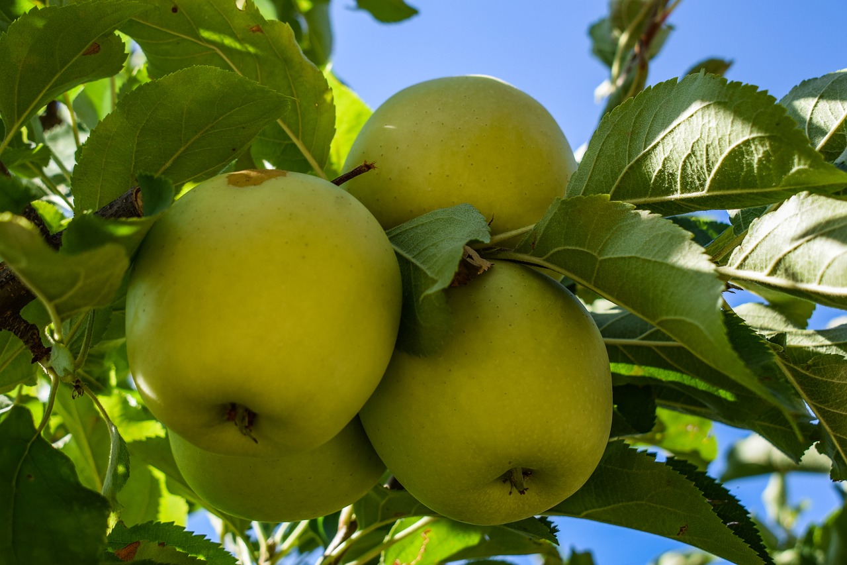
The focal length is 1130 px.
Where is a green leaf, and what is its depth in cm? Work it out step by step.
Location: (637, 272)
Endpoints: (548, 211), (759, 387)
Apparent size = √((759 − 548)² + (387 − 211)²) = 275 px
Actual size ≈ 7.3 cm
Distance from the camera = focal length × actual size / apparent size = 1130 × 7.3 / 275 = 30.0 cm
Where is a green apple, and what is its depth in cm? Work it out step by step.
Location: (261, 313)
Endpoints: (195, 443), (329, 183)
Apparent size = √((329 − 195)² + (443 − 183)²) = 292 px
Actual size ≈ 7.5 cm
Distance from the camera = focal length × actual size / apparent size = 1130 × 7.5 / 292 = 29.0 cm
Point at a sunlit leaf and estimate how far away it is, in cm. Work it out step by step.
Location: (172, 132)
Endpoints: (72, 180), (270, 90)
Apparent size = √((270 − 72)² + (180 − 90)²) = 217 px
Actual size ≈ 6.4 cm
Distance from the camera = focal length × actual size / apparent size = 1130 × 6.4 / 217 = 33.3 cm
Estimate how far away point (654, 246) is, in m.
0.296
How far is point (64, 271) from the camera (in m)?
0.273
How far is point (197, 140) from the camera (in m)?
0.336
